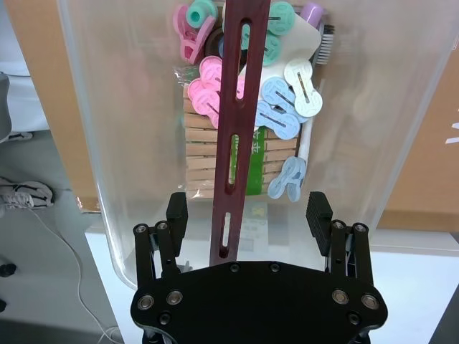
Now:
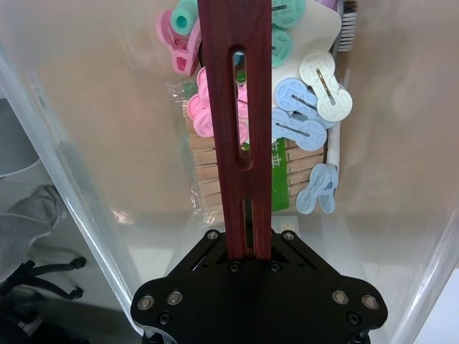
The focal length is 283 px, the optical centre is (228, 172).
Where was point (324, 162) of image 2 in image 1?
[295, 155]
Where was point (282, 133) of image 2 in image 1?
[264, 122]
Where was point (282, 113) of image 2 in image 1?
[266, 105]
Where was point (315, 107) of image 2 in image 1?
[293, 104]
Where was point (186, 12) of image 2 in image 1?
[200, 9]
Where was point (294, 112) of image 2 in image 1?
[275, 106]
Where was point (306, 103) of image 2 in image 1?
[286, 99]
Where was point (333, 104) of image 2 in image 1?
[308, 102]
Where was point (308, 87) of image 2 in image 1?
[289, 86]
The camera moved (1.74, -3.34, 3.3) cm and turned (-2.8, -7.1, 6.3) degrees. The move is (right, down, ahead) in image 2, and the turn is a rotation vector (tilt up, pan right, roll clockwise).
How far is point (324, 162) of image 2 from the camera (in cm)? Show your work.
Match in image 1: (295, 155)
Lens distortion: small
With the camera's turn undone = (295, 155) rotated by (2.8, 7.1, -6.3) degrees = (331, 131)
Parallax in y = 131 - 162 = -31 px
Pixels from centre = 131 - 172 = -41 px
Depth = (focal length * move down - pixels from centre * move ahead) / parallax = (283 * (-3.34) - (-41) * 3.3) / (-31) = (-945.22 - (-135.3)) / (-31) = -809.92 / (-31) = 26.1 cm
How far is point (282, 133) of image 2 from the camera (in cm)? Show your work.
Match in image 1: (264, 122)
Lens distortion: small
With the camera's turn undone = (264, 122) rotated by (2.8, 7.1, -6.3) degrees = (294, 101)
Parallax in y = 101 - 133 = -32 px
Pixels from centre = 101 - 172 = -71 px
Depth = (focal length * move down - pixels from centre * move ahead) / parallax = (283 * (-3.34) - (-71) * 3.3) / (-32) = (-945.22 - (-234.3)) / (-32) = -710.92 / (-32) = 22.2 cm
